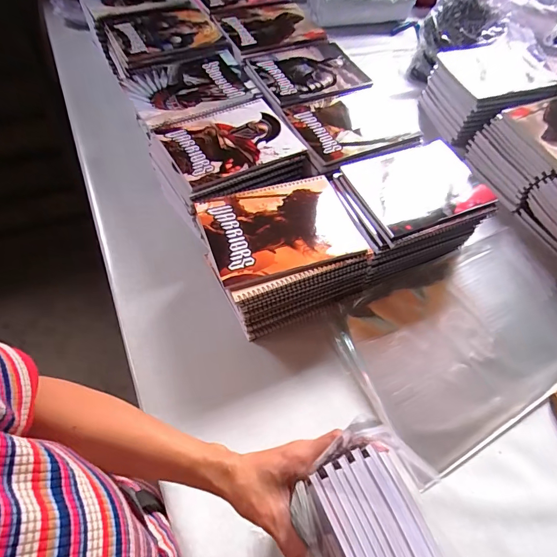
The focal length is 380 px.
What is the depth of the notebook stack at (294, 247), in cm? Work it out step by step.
Edges: (217, 276), (351, 215)
Physical size ≈ 21.6 cm
Size in the image = √((351 − 217)² + (276 − 215)²) = 147 px
Depth = focal length × physical size ÷ size in the image = 380 × 21.6 ÷ 147 = 55.8 cm
